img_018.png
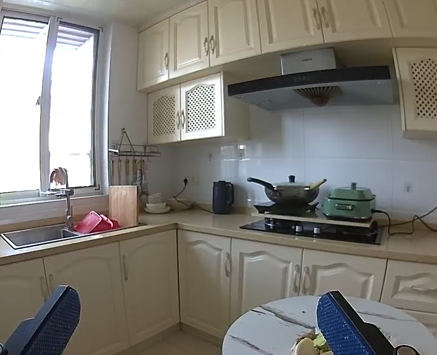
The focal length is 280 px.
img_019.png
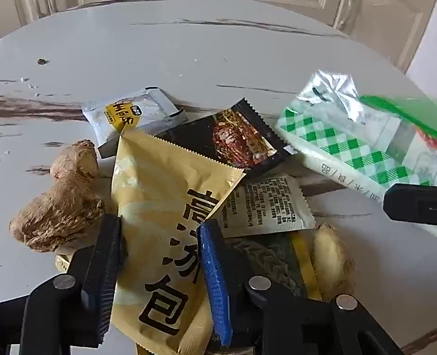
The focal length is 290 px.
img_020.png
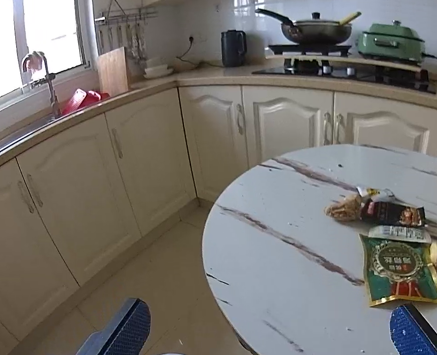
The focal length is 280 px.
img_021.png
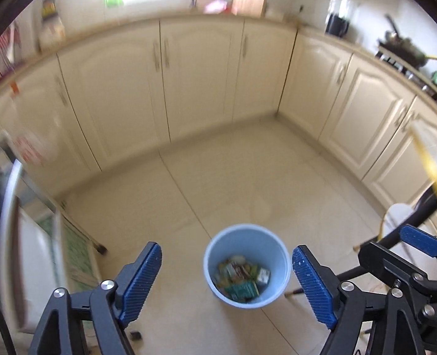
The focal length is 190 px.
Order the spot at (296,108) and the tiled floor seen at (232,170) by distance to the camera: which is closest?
The tiled floor seen at (232,170) is nearer the lens.

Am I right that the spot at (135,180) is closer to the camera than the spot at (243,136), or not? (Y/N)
Y.

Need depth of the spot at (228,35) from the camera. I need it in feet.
About 2.4 feet from the camera.

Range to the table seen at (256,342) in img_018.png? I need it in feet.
Maybe 2.0 feet.

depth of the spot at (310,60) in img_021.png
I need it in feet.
Its depth is about 3.3 feet.

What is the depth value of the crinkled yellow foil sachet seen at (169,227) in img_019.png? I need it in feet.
I'd say 0.4 feet.

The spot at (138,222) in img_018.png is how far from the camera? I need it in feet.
5.5 feet from the camera.

